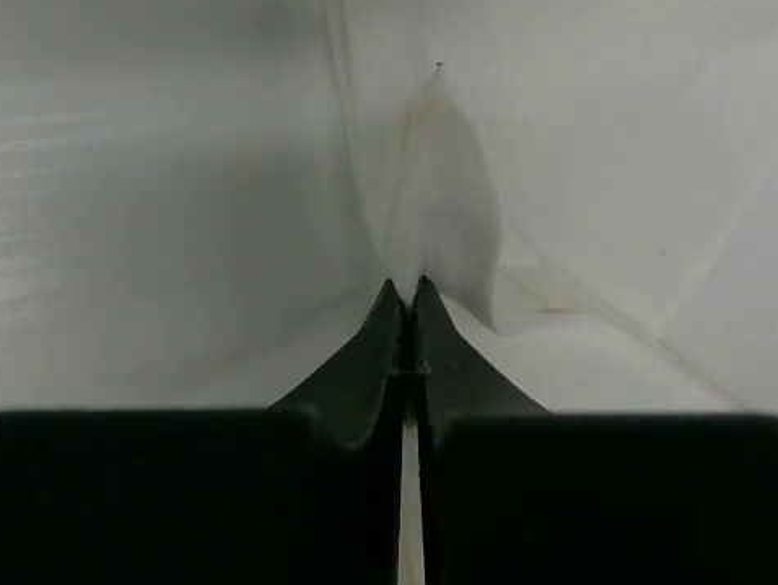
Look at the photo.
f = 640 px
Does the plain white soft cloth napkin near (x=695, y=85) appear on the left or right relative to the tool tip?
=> right
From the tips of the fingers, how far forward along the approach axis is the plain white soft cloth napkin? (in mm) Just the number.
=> 72
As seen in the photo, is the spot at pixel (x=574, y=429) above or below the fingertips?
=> below
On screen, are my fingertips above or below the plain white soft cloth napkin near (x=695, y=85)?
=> below
